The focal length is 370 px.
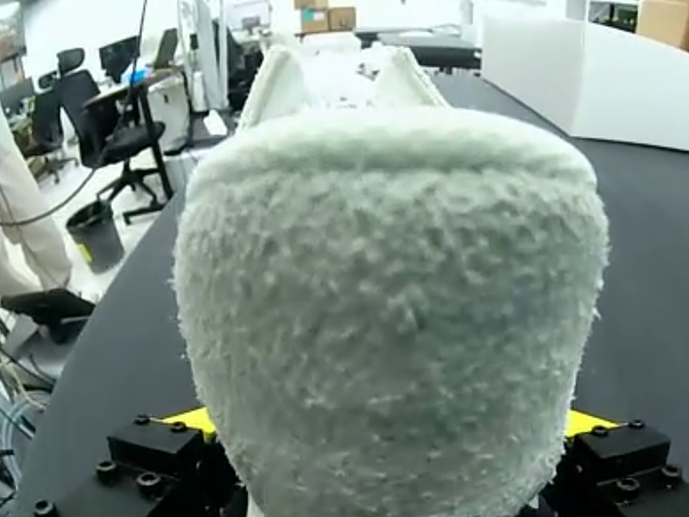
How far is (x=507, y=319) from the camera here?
0.148 feet

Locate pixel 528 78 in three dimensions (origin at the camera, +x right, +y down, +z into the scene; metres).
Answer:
(0.252, -0.261, 0.442)

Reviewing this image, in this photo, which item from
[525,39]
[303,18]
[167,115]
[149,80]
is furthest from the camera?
[303,18]

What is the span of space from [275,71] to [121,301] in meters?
0.167

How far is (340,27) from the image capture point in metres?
3.494

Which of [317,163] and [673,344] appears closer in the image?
[317,163]

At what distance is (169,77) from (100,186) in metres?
1.034

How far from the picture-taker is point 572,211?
4.3 centimetres

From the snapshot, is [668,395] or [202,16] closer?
[668,395]

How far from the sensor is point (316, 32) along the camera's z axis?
3529 millimetres

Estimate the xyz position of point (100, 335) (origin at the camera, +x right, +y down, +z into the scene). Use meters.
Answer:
(-0.138, 0.040, 0.173)

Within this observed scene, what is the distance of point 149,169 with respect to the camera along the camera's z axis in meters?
2.107

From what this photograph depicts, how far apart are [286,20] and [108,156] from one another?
9.006 ft

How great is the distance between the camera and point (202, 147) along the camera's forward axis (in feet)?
5.849

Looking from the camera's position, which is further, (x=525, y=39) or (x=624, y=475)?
(x=525, y=39)

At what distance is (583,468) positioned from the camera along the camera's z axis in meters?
0.058

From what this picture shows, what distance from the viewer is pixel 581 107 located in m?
0.336

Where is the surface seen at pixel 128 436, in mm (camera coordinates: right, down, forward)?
(-50, 39, 68)

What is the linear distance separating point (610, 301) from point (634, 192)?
0.550 ft

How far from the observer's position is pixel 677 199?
23.8 cm

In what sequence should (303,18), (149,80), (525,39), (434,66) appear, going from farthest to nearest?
(303,18) → (149,80) → (434,66) → (525,39)

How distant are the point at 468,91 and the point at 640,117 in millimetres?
287

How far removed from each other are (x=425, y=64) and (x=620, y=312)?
4.948 feet
